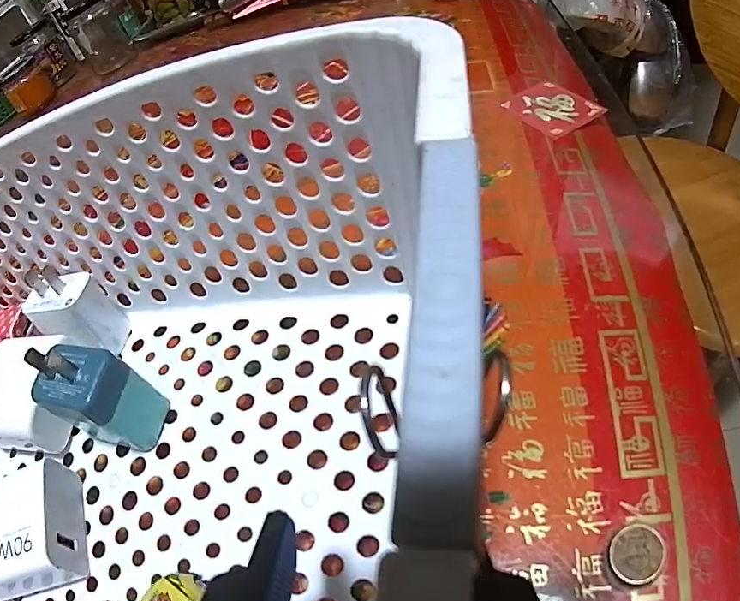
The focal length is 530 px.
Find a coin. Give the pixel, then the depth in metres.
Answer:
[638,551], 0.152 metres

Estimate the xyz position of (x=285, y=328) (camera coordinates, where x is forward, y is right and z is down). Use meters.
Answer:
(0.232, -0.037, 0.012)

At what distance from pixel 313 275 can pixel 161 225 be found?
70 millimetres

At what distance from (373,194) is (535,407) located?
10.1 cm

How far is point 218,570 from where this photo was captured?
17.1 centimetres

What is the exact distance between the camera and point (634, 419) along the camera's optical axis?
0.600 feet

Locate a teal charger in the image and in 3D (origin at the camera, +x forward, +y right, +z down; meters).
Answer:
(98, 396), at (0.175, -0.101, 0.033)

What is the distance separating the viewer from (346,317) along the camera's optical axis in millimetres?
227

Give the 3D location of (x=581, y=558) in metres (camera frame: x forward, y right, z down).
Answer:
(0.157, 0.074, 0.087)

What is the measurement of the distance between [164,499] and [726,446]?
8.94 inches

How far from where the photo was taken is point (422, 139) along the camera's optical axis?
0.097 m

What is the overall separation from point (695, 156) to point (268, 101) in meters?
0.860

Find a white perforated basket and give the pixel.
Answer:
[439, 88]

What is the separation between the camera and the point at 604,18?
2.114ft

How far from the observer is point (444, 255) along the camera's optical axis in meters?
0.076

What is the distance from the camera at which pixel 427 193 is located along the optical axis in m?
0.086

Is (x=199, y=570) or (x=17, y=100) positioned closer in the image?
(x=199, y=570)

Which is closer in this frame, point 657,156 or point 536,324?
point 536,324

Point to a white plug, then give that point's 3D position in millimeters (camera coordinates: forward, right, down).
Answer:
[68, 306], at (218, -139, -2)

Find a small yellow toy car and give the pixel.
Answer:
[170,598]

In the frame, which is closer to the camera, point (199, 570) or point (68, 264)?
point (199, 570)

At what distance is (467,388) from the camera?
0.063m
